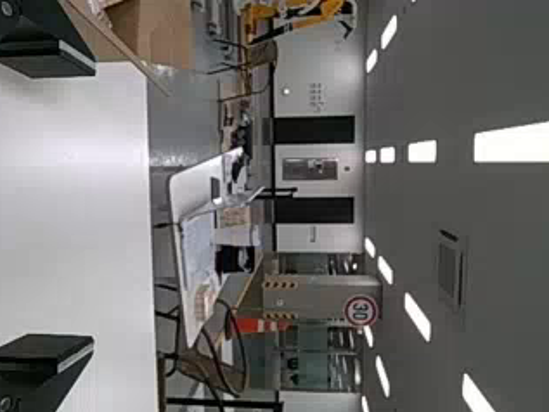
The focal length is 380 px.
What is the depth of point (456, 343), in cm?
413.8
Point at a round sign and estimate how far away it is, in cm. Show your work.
Pixel: (362, 309)
Opposite edges: (345, 309), (376, 309)
Size in pixels = 376 − 345 = 31 px
True size ≈ 42.1 cm
Distance from the camera = focal length × true size / size in pixels = 380 × 42.1 / 31 = 516.1 cm
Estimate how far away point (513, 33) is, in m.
2.969
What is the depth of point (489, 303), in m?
3.372
